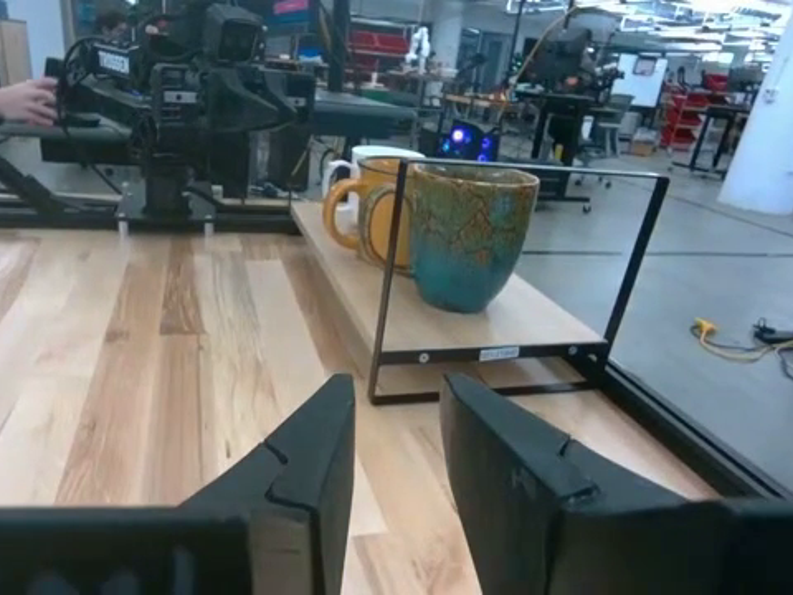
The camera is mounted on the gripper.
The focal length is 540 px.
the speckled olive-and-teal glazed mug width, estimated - 9.0 cm
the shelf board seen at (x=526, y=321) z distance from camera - 45.9 cm
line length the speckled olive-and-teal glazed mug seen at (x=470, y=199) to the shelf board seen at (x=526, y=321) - 12.5 cm
